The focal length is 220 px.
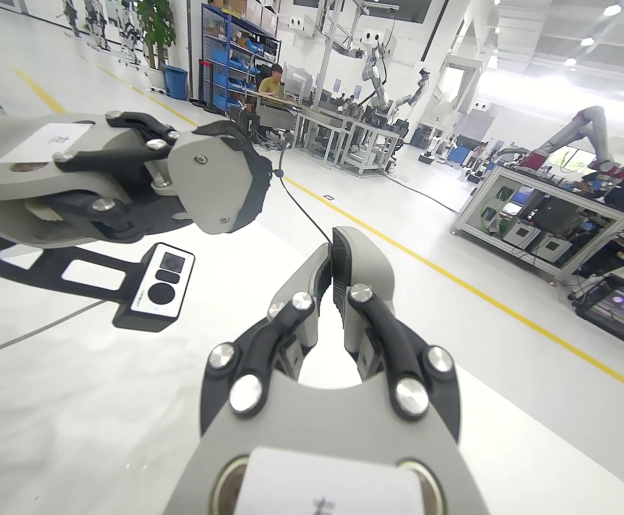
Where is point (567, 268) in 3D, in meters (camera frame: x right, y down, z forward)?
(2.624, 0.311, 2.404)

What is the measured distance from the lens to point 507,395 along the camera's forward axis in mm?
1131

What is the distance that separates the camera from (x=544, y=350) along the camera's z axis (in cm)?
149.9

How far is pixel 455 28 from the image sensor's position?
4.738 metres

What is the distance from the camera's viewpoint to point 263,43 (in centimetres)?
419.8

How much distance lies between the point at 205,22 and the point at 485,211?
5.482 m

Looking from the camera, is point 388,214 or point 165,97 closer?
point 388,214

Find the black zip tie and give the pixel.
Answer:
[304, 212]

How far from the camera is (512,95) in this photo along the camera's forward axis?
16.357ft

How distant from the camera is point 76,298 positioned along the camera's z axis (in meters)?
0.286

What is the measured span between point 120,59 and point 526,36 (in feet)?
28.103

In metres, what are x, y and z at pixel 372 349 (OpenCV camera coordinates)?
(0.015, 0.039, 0.077)

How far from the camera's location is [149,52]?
12.863 feet

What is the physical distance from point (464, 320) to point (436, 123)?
601.0cm

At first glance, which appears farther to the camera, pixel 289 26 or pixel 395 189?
pixel 289 26

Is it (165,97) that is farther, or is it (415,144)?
(415,144)

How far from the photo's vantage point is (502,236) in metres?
2.617

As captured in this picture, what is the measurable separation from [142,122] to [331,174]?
11.363ft
